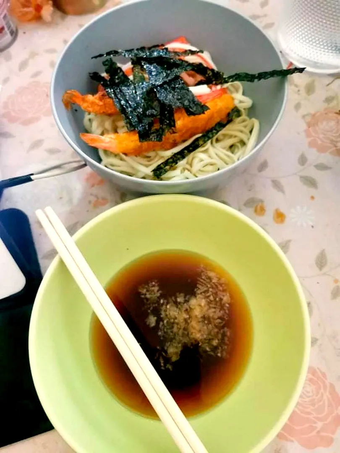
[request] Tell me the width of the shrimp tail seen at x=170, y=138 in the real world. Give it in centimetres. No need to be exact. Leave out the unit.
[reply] 3
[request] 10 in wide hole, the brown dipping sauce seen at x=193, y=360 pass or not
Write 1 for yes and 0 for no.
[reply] 1
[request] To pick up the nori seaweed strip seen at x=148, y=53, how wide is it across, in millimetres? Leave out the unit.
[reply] 7
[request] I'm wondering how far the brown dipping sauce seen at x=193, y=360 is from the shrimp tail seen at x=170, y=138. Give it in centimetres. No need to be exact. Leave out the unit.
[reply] 16
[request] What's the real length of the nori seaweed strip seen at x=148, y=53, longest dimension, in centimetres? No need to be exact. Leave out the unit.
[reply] 8
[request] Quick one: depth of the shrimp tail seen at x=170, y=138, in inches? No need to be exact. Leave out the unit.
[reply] 17
